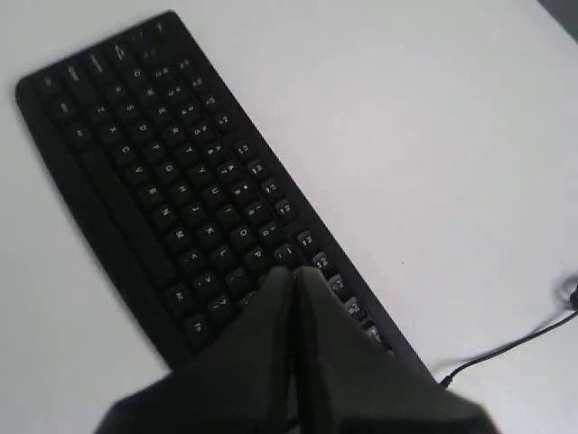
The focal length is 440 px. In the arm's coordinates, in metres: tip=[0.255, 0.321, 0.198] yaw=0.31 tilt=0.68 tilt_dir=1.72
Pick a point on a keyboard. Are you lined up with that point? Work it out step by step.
Keyboard: at (183, 202)
Going straight down, the gripper lands at: (245, 335)
Error right in the image ≈ -0.049 m
Error up in the image ≈ 0.090 m
Image right, in the arm's axes = (cos(yaw), sin(yaw)) = (cos(0.31), sin(0.31)) = (0.952, 0.305)
Image up, in the arm's axes = (-sin(yaw), cos(yaw)) = (-0.305, 0.952)
Move = error right * image right + error up * image up = -0.049 * (0.952, 0.305) + 0.090 * (-0.305, 0.952) = (-0.074, 0.071) m
Goal = tip + move = (0.255, 0.321) + (-0.074, 0.071) = (0.181, 0.392) m
Length of the move = sqrt((-0.074)^2 + 0.071^2) = 0.103 m
Lined up (within 0.02 m)? 0.103 >= 0.02, so no
